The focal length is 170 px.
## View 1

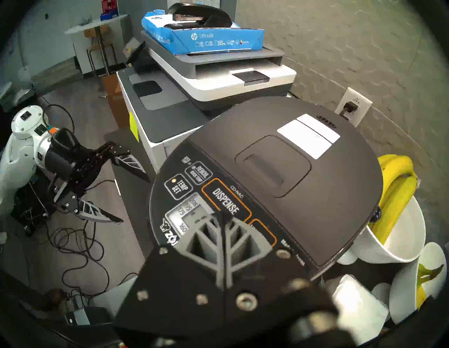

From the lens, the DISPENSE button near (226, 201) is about 5.3 inches away.
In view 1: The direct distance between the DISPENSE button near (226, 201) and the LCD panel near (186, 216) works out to 1.3 inches.
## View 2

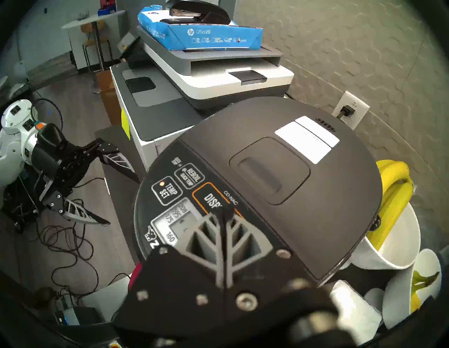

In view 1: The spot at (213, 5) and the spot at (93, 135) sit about 77.1 inches from each other.
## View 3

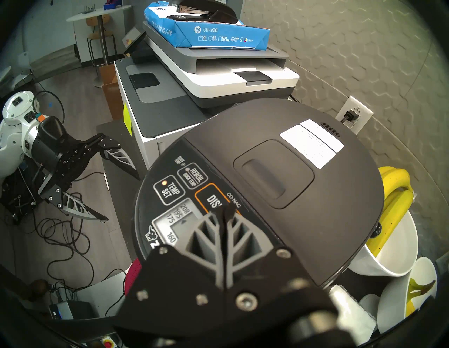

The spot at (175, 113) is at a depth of 13.5 inches.
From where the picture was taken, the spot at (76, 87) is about 88.4 inches away.
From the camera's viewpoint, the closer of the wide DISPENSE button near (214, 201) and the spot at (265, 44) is the wide DISPENSE button near (214, 201).
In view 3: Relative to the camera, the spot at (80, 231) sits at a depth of 43.9 inches.
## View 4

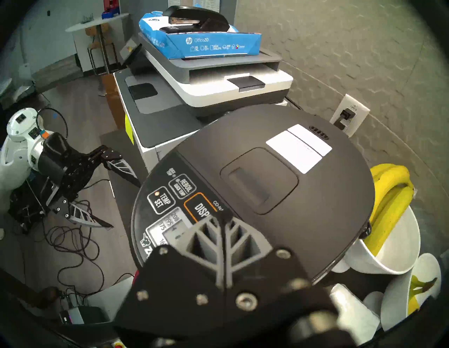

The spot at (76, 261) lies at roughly 40.5 inches from the camera.
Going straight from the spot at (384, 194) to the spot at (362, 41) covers 13.5 inches.
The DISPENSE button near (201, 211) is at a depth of 5.3 inches.
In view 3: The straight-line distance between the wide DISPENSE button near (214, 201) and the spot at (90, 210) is 8.4 inches.
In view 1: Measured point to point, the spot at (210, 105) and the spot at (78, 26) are 113.3 inches apart.
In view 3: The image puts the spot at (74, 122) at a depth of 70.3 inches.
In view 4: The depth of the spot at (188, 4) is 30.8 inches.
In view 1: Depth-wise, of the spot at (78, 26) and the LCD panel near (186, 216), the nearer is the LCD panel near (186, 216).
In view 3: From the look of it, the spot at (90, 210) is 8.8 inches from the camera.
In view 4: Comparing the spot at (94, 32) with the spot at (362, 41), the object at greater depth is the spot at (94, 32).
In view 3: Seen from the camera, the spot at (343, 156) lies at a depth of 6.8 inches.
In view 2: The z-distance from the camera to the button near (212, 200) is 4.9 inches.
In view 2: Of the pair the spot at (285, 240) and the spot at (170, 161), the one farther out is the spot at (170, 161).
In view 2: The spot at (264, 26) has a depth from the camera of 20.0 inches.
